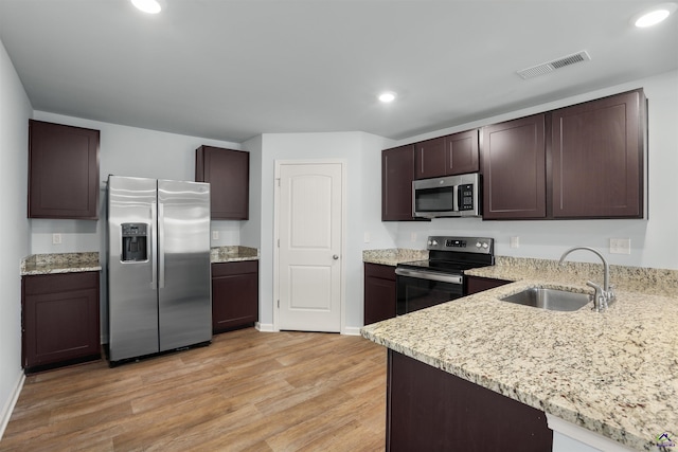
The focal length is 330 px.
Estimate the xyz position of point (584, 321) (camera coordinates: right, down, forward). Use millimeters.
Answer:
(984, 383, 1330)

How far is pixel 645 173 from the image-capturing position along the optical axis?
2.26 m

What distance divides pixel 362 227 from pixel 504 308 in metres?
2.45

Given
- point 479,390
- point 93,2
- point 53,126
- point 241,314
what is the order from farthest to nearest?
1. point 241,314
2. point 53,126
3. point 93,2
4. point 479,390

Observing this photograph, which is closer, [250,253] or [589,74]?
[589,74]

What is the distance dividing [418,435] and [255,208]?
3.32 meters

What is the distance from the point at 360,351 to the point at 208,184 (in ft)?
7.59

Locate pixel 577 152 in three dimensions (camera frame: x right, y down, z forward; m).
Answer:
(1.78, -0.54, 2.47)

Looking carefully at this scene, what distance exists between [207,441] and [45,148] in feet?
9.31

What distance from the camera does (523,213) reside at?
9.08 feet

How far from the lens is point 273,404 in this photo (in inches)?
91.4

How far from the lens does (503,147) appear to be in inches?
113

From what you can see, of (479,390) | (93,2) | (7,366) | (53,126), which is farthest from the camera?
(53,126)

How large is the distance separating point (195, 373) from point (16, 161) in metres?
2.13

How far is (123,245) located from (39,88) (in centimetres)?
141

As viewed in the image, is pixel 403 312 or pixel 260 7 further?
pixel 403 312

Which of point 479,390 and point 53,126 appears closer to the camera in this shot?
point 479,390

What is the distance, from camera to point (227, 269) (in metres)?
3.79

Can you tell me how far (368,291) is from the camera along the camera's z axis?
12.5ft

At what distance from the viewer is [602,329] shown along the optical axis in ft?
4.03

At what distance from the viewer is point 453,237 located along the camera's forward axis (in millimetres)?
3594

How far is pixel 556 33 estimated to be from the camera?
6.20 ft

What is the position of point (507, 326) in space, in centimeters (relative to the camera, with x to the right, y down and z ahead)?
(64, 38, 126)
